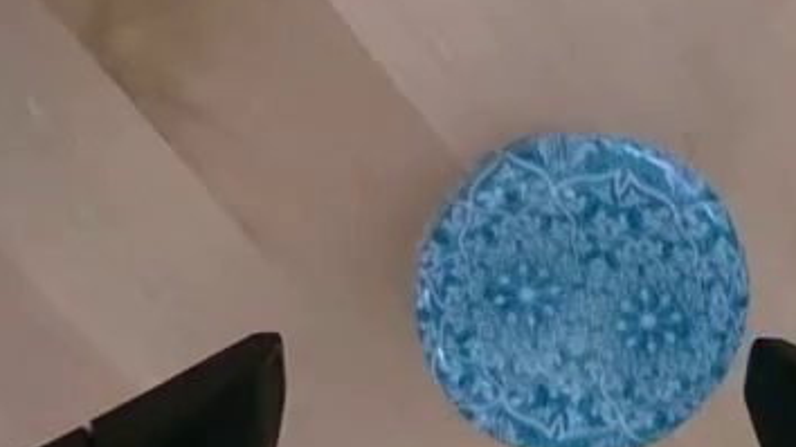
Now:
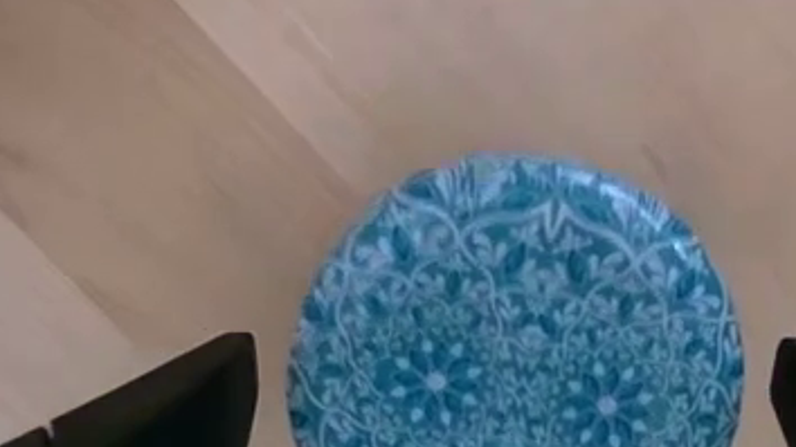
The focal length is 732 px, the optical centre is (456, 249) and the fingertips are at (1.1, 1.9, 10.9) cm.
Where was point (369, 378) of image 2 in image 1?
[479, 289]
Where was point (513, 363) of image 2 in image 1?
[583, 285]
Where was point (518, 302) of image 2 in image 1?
[591, 240]
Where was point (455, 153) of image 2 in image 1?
[532, 127]
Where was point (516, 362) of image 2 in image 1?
[585, 285]
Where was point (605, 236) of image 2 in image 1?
[658, 197]
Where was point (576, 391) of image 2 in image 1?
[627, 309]
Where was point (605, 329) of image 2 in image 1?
[652, 265]
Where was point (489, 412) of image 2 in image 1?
[562, 320]
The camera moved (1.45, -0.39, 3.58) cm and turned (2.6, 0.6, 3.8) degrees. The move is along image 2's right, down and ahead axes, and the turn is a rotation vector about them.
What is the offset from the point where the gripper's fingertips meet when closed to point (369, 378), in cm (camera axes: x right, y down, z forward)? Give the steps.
In image 1: (479, 289)
Lens distortion: small
With the camera's turn undone = (479, 289) rotated by (-2.6, -0.6, -3.8) degrees = (475, 321)
Parallax in x = 475 - 369 = 106 px
Pixels from centre = 475 - 456 = 19 px
Depth = (focal length * move right - pixels from centre * move ahead) / parallax = (732 * 1.45 - 19 * 3.58) / 106 = (1061.4 - 68.02) / 106 = 993.38 / 106 = 9.4 cm
Right of the camera = (x - centre x) * depth / focal length = (369 - 456) * 9.4 / 732 = -1.1 cm
Down from the camera = (y - centre y) * depth / focal length = (378 - 249) * 9.4 / 732 = 1.7 cm
Offset = (right, down, depth) - fingertips = (-1.1, 1.7, 9.4) - (1.1, 1.9, 10.9) = (-2.2, -0.2, -1.5) cm
Between the fingers? maybe
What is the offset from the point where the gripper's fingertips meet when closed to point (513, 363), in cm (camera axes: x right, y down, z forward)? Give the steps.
In image 1: (583, 285)
Lens distortion: small
With the camera's turn undone = (583, 285) rotated by (-2.6, -0.6, -3.8) degrees = (579, 310)
Parallax in x = 579 - 513 = 66 px
Pixels from centre = 579 - 456 = 123 px
Depth = (focal length * move right - pixels from centre * move ahead) / parallax = (732 * 1.45 - 123 * 3.58) / 66 = (1061.4 - 440.34) / 66 = 621.06 / 66 = 9.4 cm
Right of the camera = (x - centre x) * depth / focal length = (513 - 456) * 9.4 / 732 = 0.7 cm
Down from the camera = (y - centre y) * depth / focal length = (363 - 249) * 9.4 / 732 = 1.5 cm
Offset = (right, down, depth) - fingertips = (0.7, 1.5, 9.4) - (1.1, 1.9, 10.9) = (-0.4, -0.4, -1.5) cm
Between the fingers? yes
